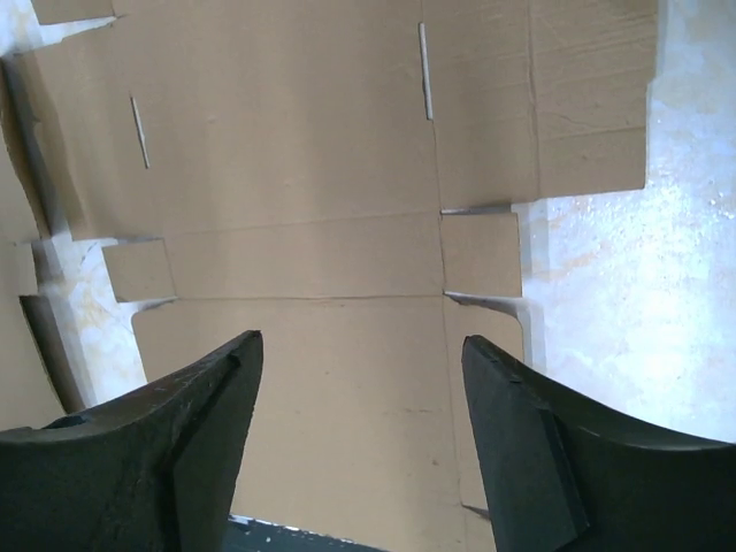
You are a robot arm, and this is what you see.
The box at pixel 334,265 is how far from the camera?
0.354 m.

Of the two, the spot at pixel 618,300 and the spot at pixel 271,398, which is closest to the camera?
The spot at pixel 618,300.

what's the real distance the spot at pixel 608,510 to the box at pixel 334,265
0.302 m.

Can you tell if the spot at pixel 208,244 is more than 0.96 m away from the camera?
No.

